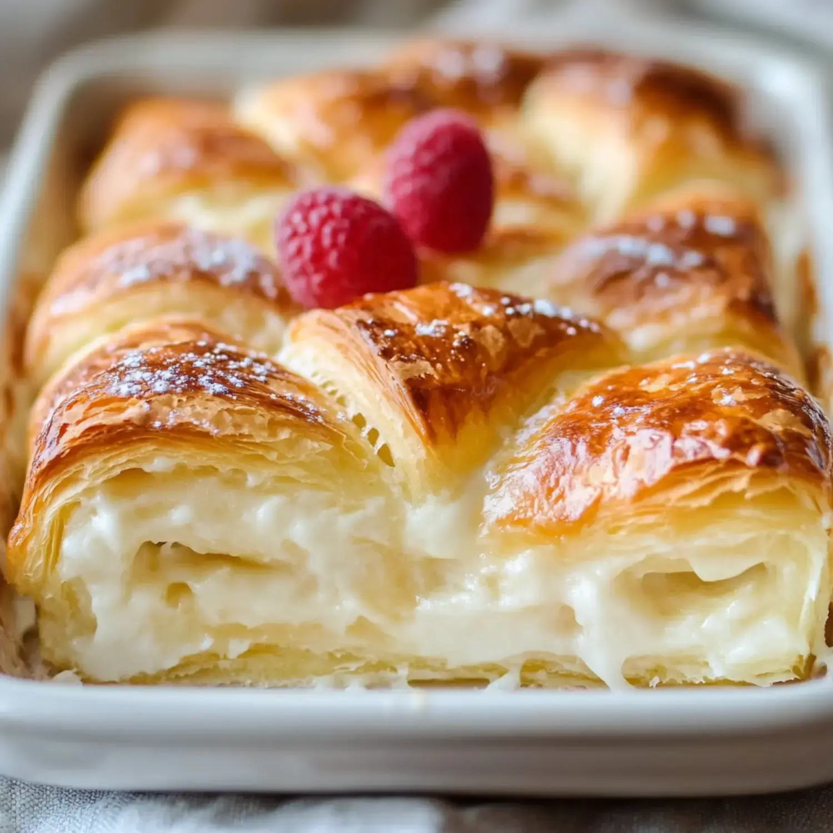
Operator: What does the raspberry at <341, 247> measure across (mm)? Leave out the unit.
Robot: 19
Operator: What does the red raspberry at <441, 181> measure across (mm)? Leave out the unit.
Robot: 18
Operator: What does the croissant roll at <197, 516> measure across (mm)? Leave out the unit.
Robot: 54
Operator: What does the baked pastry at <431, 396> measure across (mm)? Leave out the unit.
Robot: 116
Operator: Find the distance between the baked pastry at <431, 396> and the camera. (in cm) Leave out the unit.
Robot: 24.2
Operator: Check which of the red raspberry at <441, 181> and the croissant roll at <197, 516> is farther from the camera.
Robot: red raspberry
